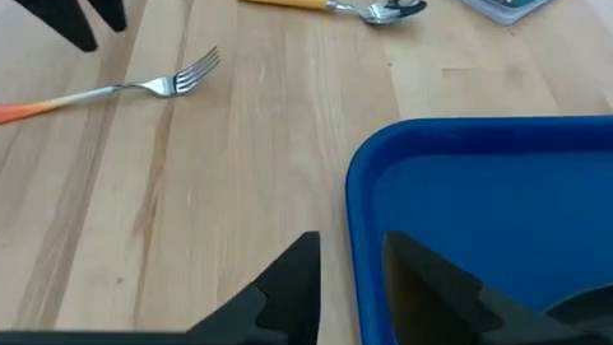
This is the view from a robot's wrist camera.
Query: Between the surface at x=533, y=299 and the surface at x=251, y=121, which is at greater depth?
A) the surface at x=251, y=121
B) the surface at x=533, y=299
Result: A
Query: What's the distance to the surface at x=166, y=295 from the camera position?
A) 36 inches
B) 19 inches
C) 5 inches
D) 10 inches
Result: D
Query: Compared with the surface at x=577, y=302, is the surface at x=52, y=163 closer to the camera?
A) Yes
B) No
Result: B
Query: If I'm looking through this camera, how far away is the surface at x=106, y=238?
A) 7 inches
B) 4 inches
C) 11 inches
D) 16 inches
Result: C
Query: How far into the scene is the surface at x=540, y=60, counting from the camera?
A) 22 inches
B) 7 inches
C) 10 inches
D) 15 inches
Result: D
